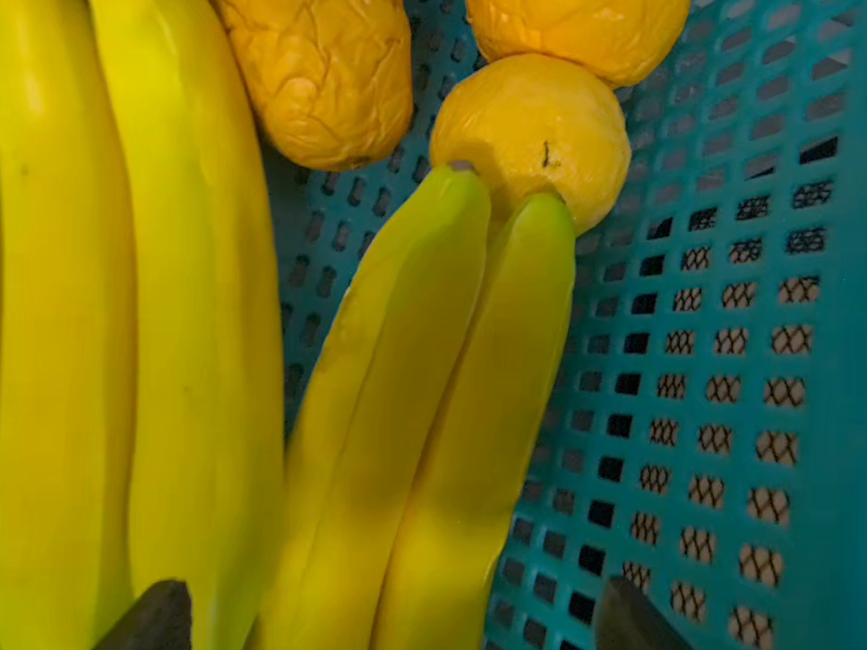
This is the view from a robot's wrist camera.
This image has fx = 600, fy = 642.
Which horizontal direction in the frame leads the teal plastic basket near 733,476 to the round yellow fruit near 529,118?
Answer:
left
Which vertical image direction gets the gripper out of the way of the round yellow fruit near 529,118?
Answer:
down
Picture the gripper moving 0.2 meters forward the way it points: would its fingertips end up short of the round yellow fruit near 529,118? Write 1 for yes and 0 for no.
Answer:
0
